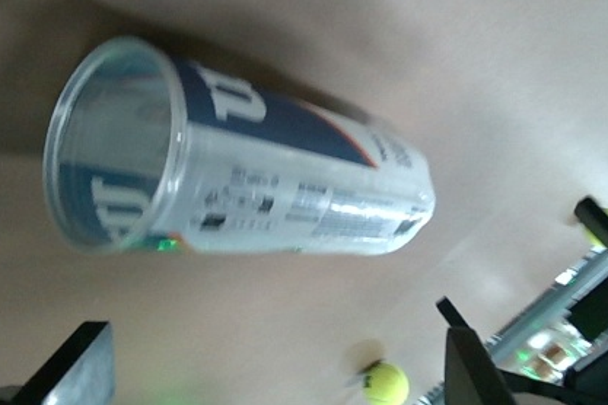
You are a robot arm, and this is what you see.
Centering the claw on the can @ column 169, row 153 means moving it 4cm to the left and 6cm up.
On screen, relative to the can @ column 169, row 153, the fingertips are lower.
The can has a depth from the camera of 18cm.
